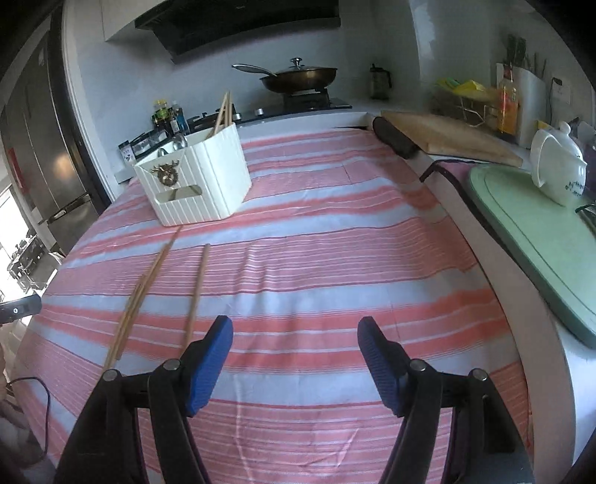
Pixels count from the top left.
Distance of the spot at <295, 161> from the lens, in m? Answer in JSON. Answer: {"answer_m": 0.452}
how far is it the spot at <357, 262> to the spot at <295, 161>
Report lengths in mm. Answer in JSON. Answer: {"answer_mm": 311}
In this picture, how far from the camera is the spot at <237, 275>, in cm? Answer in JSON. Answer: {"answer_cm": 24.6}
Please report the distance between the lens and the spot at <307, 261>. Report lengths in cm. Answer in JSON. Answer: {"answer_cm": 24.2}
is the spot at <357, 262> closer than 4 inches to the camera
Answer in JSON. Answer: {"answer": false}
